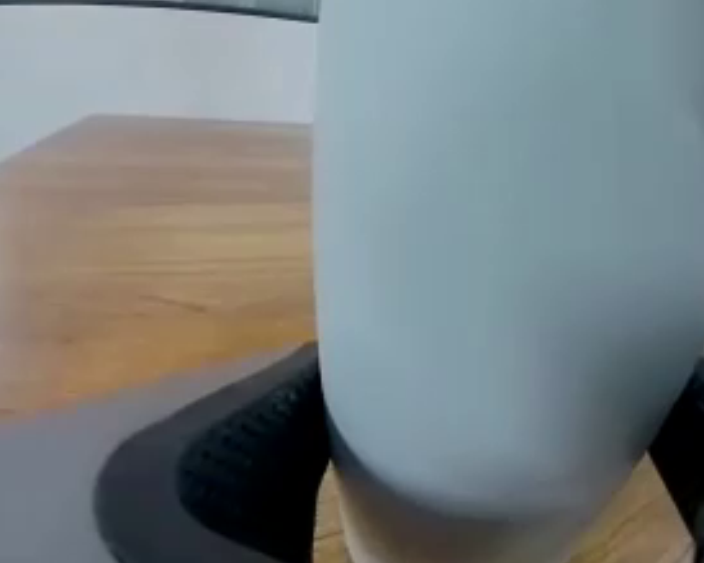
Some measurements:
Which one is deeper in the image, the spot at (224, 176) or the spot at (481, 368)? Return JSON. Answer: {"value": "spot at (224, 176)"}
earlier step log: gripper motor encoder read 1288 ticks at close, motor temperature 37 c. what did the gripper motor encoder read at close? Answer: the encoder read 1288 ticks at close.
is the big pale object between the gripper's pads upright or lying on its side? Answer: upright
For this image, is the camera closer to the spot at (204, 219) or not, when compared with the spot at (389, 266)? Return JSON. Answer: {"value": false}
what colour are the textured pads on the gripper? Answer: the gripper's textured pads are black.
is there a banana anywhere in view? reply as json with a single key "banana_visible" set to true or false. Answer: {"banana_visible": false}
